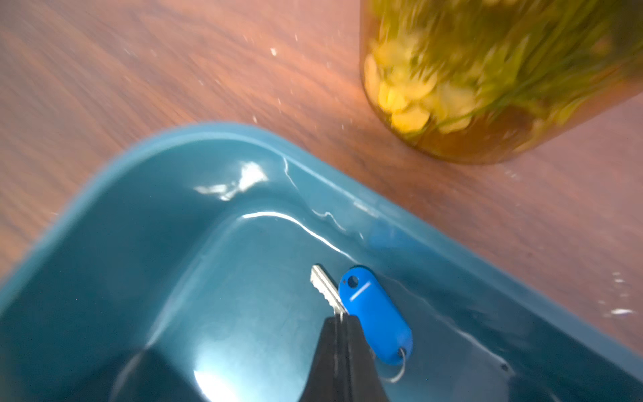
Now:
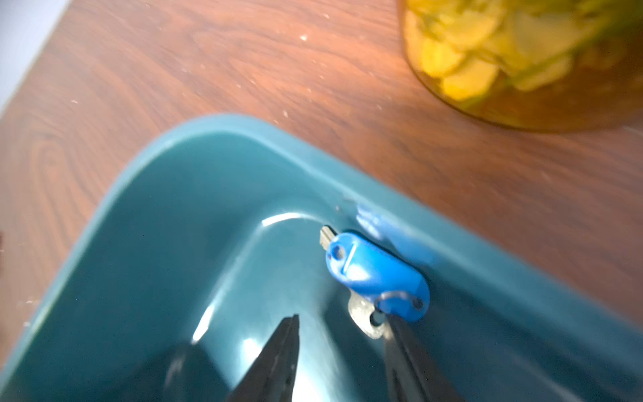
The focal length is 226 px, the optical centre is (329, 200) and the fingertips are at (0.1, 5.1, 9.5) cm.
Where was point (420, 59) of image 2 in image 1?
[378, 96]
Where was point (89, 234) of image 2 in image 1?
[61, 228]
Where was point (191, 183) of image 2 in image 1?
[175, 181]
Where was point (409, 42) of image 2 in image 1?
[369, 80]
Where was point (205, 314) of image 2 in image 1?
[164, 315]
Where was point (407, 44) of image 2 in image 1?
[366, 81]
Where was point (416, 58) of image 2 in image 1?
[374, 95]
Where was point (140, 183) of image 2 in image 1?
[131, 176]
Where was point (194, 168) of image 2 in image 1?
[187, 166]
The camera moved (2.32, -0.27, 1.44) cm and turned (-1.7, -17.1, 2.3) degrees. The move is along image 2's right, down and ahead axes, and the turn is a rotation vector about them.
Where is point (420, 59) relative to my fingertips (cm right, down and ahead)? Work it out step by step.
Match in image 1: (378, 96)
Lens distortion: small
With the camera's turn undone = (378, 96) rotated by (1.7, 17.1, -2.3) degrees = (452, 71)
Parallax in x = 452 − 420 = 32 px
Pixels from centre = 452 − 329 = 123 px
Depth = (focal length × move right − pixels from centre × move ahead) / parallax = (226 × 2.32 − 123 × 1.44) / 32 = (524.32 − 177.12) / 32 = 347.2 / 32 = 10.8 cm
Right of the camera ≈ 4.4 cm
Down from the camera ≈ -6.3 cm
From the fingertips = (right, down, depth) − fingertips = (4.4, -6.3, 10.8) − (0.1, 5.1, 9.5) = (4.3, -11.4, 1.3) cm
Between the fingers? no
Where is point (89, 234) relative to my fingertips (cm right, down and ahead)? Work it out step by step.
Match in image 1: (61, 228)
Lens distortion: small
With the camera's turn undone = (61, 228) rotated by (1.7, 17.1, -2.3) degrees = (185, 223)
Parallax in x = 185 − 89 = 96 px
Pixels from centre = 185 − 329 = -144 px
Depth = (focal length × move right − pixels from centre × move ahead) / parallax = (226 × 2.32 − (-144) × 1.44) / 96 = (524.32 − (-207.36)) / 96 = 731.68 / 96 = 7.6 cm
Right of the camera = (x − centre x) × depth / focal length = (89 − 329) × 7.6 / 226 = -8.1 cm
Down from the camera = (y − centre y) × depth / focal length = (234 − 200) × 7.6 / 226 = 1.1 cm
From the fingertips = (right, down, depth) − fingertips = (-8.1, 1.1, 7.6) − (0.1, 5.1, 9.5) = (-8.2, -4.0, -1.9) cm
Between the fingers? no
